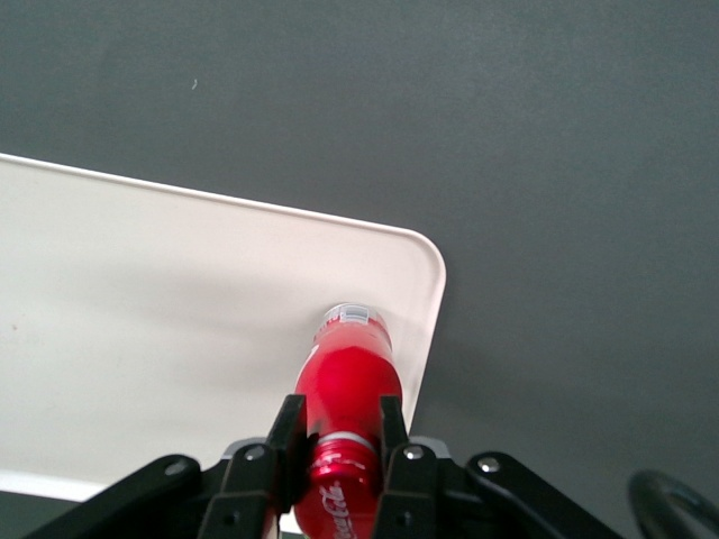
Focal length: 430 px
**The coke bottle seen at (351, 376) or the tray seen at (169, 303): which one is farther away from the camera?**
The tray

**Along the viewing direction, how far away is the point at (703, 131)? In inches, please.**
About 11.3 in

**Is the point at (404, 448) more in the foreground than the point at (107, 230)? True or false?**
True

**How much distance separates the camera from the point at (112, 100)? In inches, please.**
About 10.9 in

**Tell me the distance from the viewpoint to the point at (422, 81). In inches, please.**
About 10.9 in

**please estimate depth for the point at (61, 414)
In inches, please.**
About 12.8 in

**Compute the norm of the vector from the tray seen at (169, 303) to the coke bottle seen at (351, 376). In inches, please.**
About 7.4 in

